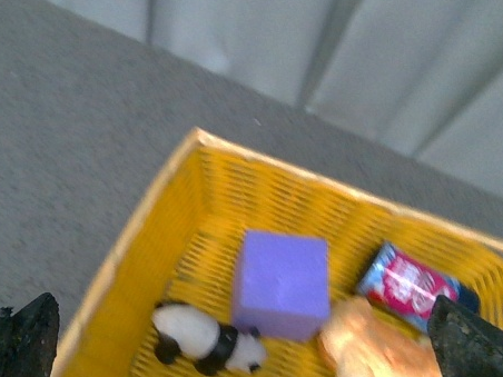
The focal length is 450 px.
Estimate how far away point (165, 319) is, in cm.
29.7
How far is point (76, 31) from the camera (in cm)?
50.1
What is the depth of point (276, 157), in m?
0.438
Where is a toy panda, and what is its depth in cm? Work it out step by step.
Pixel: (188, 331)
Edges: (156, 328), (265, 358)
Apparent span = sqrt((265 - 156)**2 + (358 - 328)**2) = 113 px
True span ~ 7.5 cm
Distance from the camera = focal length * true span / apparent span = 450 * 7.5 / 113 = 29.9 cm
